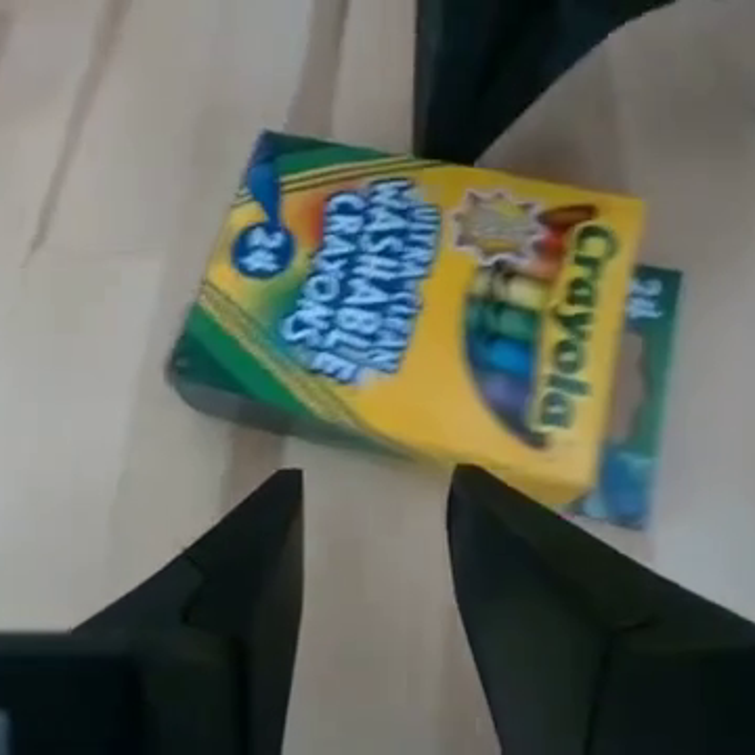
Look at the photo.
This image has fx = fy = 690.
Input: Check whether the crayon box measures more than 5 centimeters from side to side. Write 1 for yes and 0 for no.
Output: 1
